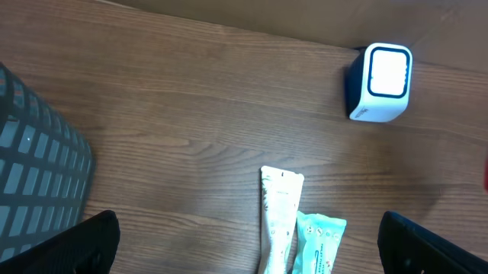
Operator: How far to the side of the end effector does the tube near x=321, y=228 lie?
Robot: 12.0 centimetres to the right, approximately.
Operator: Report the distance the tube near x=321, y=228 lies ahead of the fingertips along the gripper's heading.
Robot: 21.5 centimetres or so.
